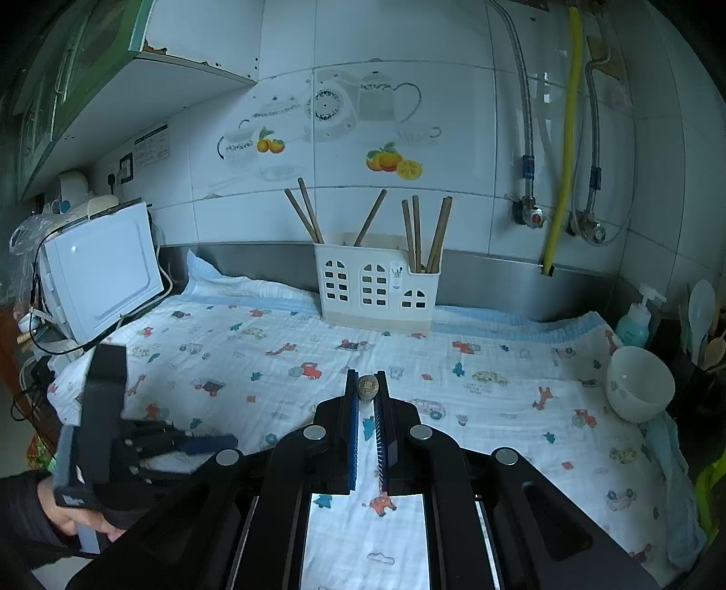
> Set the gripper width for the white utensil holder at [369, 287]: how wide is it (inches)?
7.4 in or so.
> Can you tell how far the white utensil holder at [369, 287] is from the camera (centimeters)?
About 42.7 cm from the camera.
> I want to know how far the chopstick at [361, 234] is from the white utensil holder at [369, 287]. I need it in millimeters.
Roughly 86 mm in a straight line.
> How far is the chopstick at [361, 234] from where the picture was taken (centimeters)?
Its depth is about 38.3 cm.
